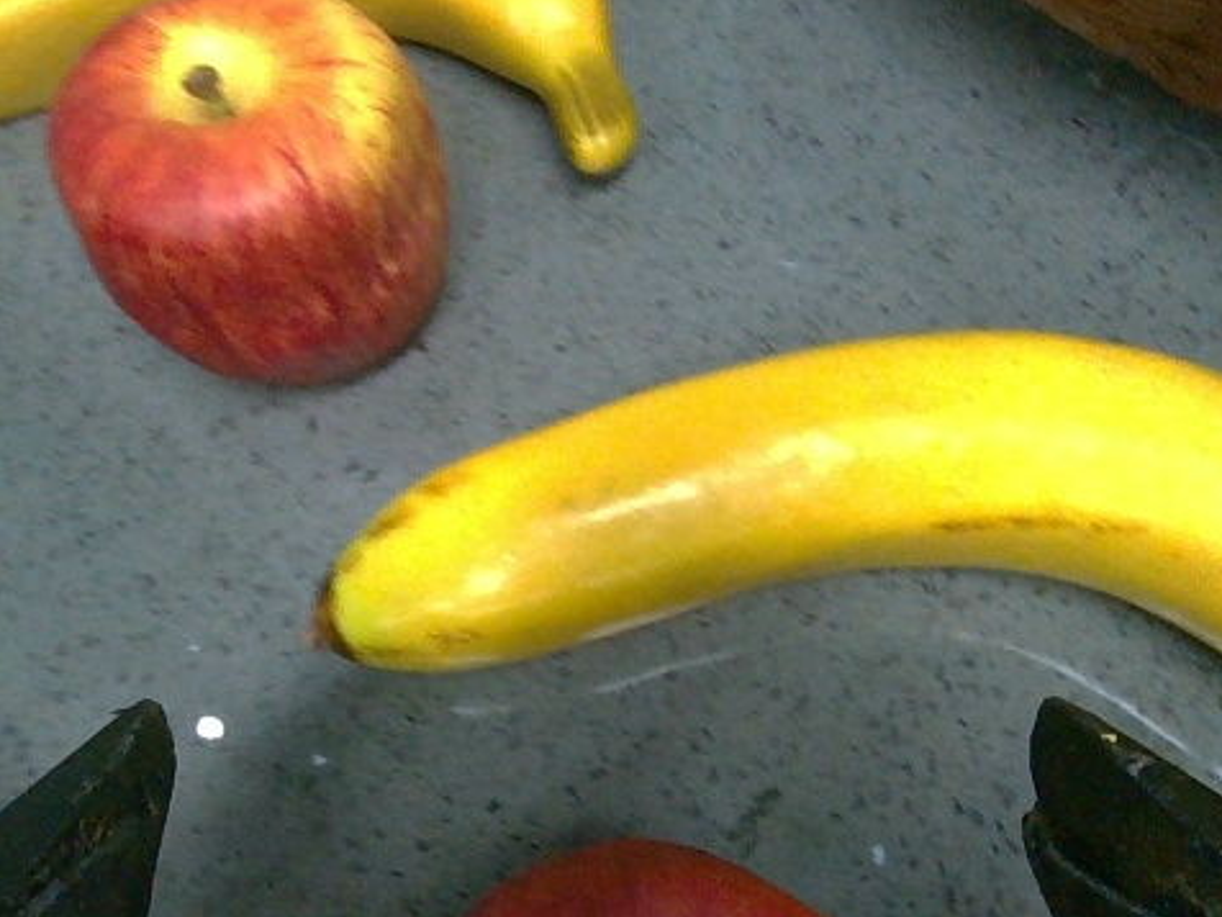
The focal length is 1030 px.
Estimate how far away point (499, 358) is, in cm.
21.7
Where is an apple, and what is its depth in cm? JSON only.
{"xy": [247, 155], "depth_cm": 16.5}
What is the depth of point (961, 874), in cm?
17.0
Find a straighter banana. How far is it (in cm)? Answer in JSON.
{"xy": [1143, 476], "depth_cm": 16.0}
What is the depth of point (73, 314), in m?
0.231
